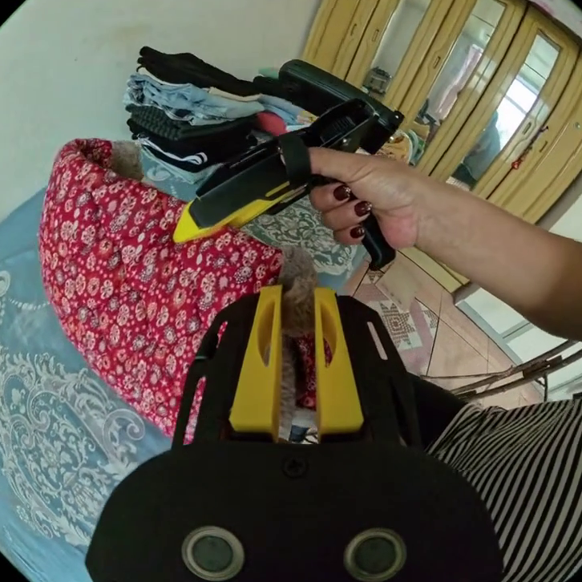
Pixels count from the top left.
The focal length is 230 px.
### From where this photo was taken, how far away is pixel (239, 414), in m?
0.064 meters

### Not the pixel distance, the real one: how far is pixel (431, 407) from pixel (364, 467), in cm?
44.8 centimeters

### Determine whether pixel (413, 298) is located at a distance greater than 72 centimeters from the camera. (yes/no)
yes

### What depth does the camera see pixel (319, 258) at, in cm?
65.4 centimeters

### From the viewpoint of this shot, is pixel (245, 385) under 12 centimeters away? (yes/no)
yes

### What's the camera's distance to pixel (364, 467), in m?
0.044 meters

